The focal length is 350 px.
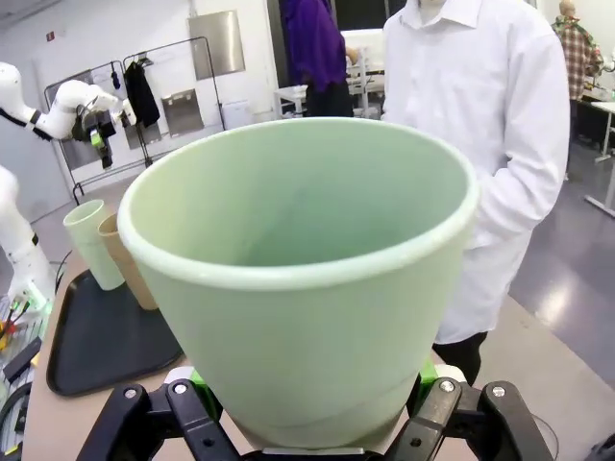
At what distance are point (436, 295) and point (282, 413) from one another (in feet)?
0.150

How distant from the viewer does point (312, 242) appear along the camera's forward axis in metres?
0.129

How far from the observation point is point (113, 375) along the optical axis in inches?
16.58

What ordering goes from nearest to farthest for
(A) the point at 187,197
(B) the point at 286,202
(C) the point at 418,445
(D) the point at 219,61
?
1. (C) the point at 418,445
2. (A) the point at 187,197
3. (B) the point at 286,202
4. (D) the point at 219,61

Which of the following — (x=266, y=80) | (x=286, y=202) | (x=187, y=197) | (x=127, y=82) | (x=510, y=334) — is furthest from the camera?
(x=266, y=80)

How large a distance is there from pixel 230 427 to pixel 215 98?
13.439 feet

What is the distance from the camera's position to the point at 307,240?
129 mm

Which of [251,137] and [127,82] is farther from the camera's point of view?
[127,82]

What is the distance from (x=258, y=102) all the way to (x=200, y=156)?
4348mm

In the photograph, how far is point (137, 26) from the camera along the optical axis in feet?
9.930

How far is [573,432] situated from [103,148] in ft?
6.297

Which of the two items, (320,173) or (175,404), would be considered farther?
(320,173)

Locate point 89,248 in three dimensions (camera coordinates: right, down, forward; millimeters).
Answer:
(-398, 14, 538)

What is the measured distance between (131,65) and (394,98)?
3.599 m

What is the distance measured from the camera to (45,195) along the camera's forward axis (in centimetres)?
331.7

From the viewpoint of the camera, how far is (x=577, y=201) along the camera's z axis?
2.414 meters

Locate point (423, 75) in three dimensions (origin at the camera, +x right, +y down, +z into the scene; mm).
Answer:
(195, -290, 545)

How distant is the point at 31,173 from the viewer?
3.108 metres

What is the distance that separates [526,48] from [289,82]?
13.653ft

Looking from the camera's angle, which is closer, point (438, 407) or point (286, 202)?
point (438, 407)

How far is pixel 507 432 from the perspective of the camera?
7.3 centimetres

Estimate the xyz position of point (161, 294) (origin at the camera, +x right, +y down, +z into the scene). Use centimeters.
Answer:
(-2.9, 1.1, 6.3)

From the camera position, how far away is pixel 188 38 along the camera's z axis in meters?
3.333
